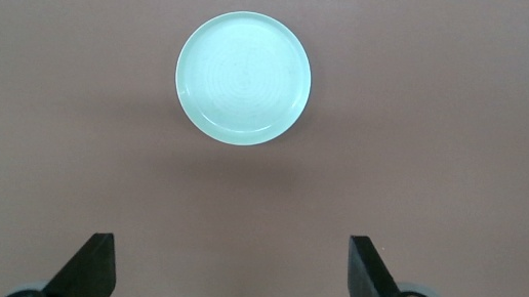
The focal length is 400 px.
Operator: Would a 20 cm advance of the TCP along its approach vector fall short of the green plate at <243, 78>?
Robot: Yes
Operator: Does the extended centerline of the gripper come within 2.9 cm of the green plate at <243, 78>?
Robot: No
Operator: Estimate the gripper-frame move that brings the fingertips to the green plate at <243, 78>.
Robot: Left: 1.2 cm, up: 5.0 cm and forward: 40.1 cm
